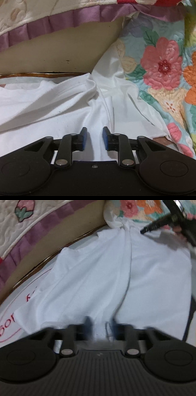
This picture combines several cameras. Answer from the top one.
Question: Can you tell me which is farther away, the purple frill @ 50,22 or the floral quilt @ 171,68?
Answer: The floral quilt

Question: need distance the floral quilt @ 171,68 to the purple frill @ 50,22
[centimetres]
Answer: 34 cm

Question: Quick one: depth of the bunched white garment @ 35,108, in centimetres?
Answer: 16 cm

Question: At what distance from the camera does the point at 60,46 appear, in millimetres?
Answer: 266 mm

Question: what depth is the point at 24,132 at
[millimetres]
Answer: 129 mm

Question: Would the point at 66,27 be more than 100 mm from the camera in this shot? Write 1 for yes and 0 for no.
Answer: 1

